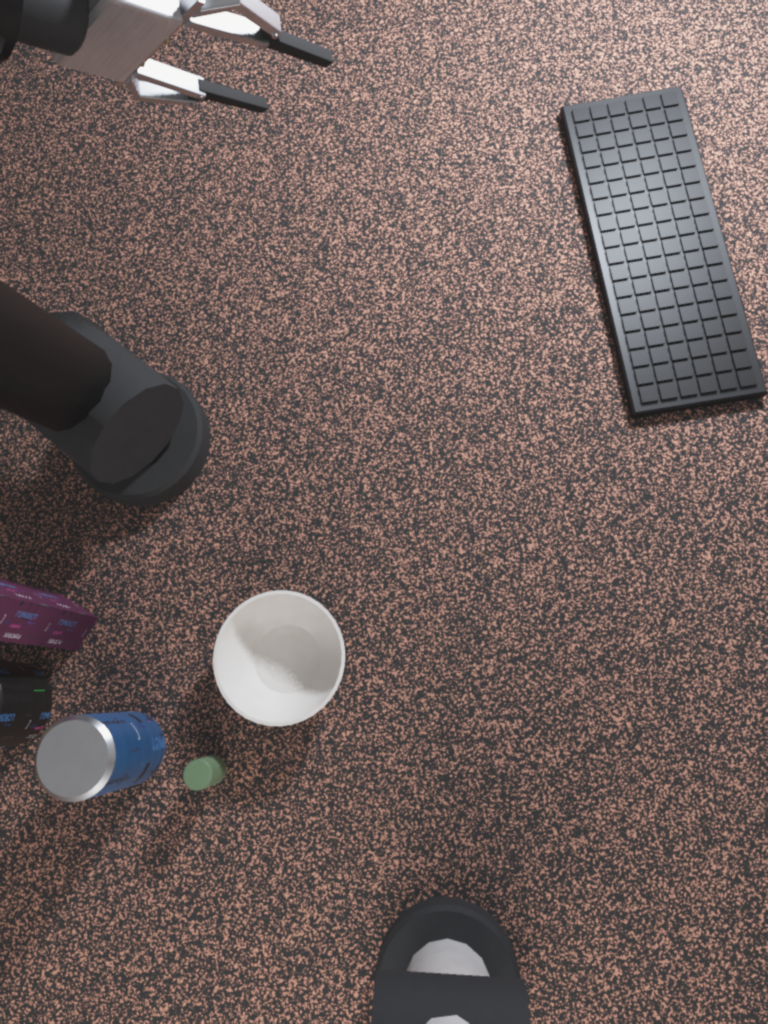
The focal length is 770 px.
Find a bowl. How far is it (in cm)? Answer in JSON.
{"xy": [279, 658], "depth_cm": 72.9}
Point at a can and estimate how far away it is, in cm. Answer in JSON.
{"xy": [98, 754], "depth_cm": 60.5}
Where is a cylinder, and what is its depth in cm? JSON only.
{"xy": [204, 772], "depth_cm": 66.8}
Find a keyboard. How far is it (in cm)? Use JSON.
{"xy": [660, 254], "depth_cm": 78.2}
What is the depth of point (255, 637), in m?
0.73
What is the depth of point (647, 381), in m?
0.75
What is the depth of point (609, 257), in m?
0.79
